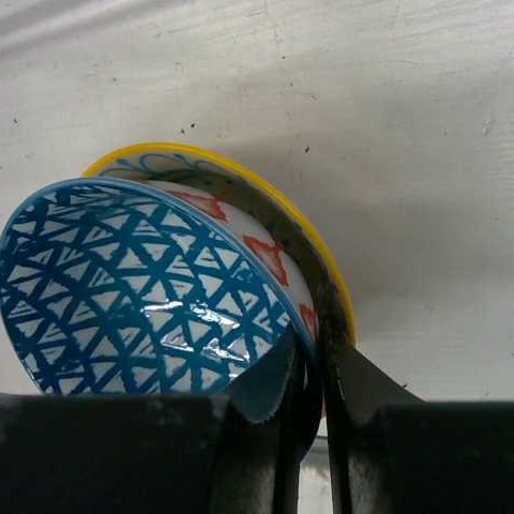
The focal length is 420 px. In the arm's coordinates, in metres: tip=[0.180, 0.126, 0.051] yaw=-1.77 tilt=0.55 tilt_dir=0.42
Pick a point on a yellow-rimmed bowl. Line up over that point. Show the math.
Yellow-rimmed bowl: pixel (289, 230)
Spot straight below the gripper: (348, 265)
Error right in the image: about -0.009 m
Error up in the image: about 0.030 m
Image right, in the arm's axes = (cos(yaw), sin(yaw)) = (cos(-1.77), sin(-1.77)) = (-0.198, -0.980)
Image up, in the arm's axes = (-sin(yaw), cos(yaw)) = (0.980, -0.198)
Move = error right * image right + error up * image up = -0.009 * (-0.198, -0.980) + 0.030 * (0.980, -0.198) = (0.031, 0.003) m
Goal = tip + move = (0.180, 0.126) + (0.031, 0.003) = (0.211, 0.129) m
Distance to move = sqrt(0.031^2 + 0.003^2) = 0.031 m
Lined up before the move (within 0.02 m)? 0.031 >= 0.02, so no
